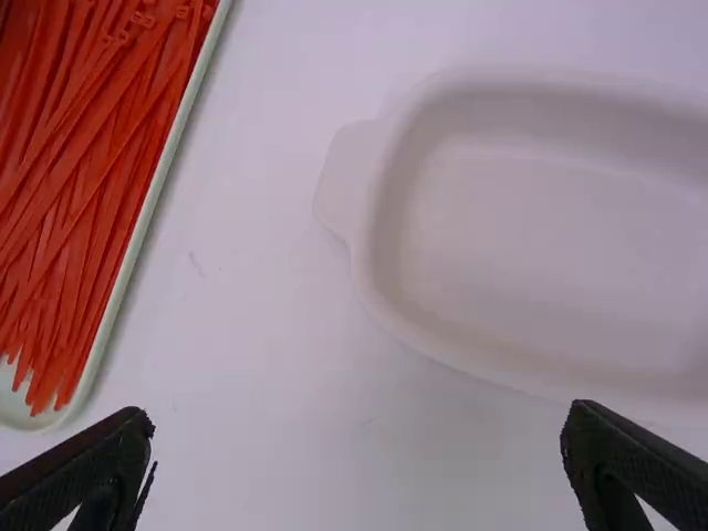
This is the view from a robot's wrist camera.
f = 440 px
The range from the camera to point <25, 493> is 6.1 centimetres.
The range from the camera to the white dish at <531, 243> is 23.0 centimetres.
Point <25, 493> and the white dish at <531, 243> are 22.4 centimetres apart.
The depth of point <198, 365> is 24.7 centimetres.
